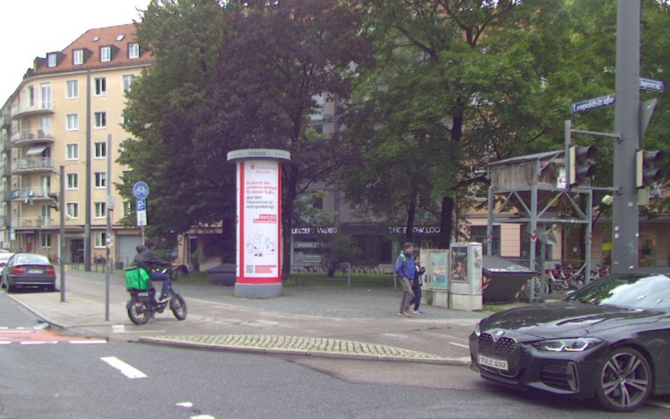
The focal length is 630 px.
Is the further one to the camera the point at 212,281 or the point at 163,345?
the point at 212,281

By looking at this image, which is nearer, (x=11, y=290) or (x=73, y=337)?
(x=73, y=337)

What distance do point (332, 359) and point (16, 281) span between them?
53.3ft

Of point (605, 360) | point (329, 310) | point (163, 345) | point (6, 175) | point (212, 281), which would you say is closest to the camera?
point (605, 360)

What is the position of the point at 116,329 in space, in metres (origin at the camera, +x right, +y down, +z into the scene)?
(-4.18, 2.20, 11.47)

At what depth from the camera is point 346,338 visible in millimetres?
10523

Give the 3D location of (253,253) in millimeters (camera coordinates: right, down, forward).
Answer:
(-2461, 1242, 18557)

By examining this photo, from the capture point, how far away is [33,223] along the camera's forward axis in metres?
57.3

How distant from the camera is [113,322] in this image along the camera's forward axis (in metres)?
12.3

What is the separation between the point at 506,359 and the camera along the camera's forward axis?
713 centimetres

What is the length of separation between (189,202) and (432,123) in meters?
10.3

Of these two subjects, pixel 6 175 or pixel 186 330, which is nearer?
pixel 186 330

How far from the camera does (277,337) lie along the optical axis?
10356 mm

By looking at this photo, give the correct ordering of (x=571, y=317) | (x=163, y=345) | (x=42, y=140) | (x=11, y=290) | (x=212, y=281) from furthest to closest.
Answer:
(x=42, y=140) → (x=212, y=281) → (x=11, y=290) → (x=163, y=345) → (x=571, y=317)

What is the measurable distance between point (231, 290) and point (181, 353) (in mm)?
11693

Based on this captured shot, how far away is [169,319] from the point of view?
1331cm

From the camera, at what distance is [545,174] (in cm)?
1936

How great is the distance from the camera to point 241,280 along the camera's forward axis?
1870 centimetres

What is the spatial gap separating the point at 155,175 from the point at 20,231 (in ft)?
128

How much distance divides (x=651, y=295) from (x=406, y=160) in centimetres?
1428

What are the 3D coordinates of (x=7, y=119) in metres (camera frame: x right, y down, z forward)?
(-36.83, -9.89, 66.70)

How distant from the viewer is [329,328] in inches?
483

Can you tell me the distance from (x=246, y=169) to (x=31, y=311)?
23.9 ft
